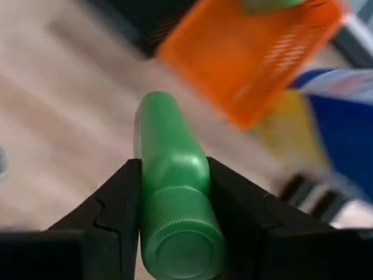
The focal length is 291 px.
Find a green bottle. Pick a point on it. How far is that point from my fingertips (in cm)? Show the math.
Where the fingertips would meet: pixel (173, 167), depth ≈ 10.9 cm
Green bottle: pixel (173, 180), depth ≈ 8.3 cm
Forward = object depth - fingertip depth = 8.3 - 10.9 = -2.6 cm
Right of the fingertips ≈ -0.3 cm
Down from the fingertips ≈ -0.1 cm
Total distance = √(forward² + right² + down²) = √((-2.6)² + (-0.3)² + (-0.1)²) = 2.6 cm
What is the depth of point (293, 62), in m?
0.28
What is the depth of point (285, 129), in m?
0.28
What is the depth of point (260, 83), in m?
0.30
